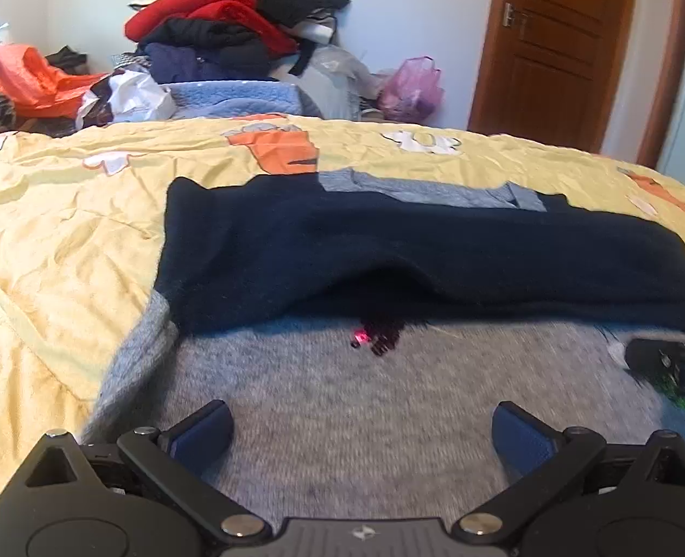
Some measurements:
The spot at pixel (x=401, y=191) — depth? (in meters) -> 0.331 m
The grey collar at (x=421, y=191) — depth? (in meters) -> 0.333 m
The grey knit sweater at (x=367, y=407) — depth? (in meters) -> 0.146 m
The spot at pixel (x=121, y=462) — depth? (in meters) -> 0.078 m
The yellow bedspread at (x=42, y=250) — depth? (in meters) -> 0.211 m
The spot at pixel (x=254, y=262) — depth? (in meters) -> 0.196 m
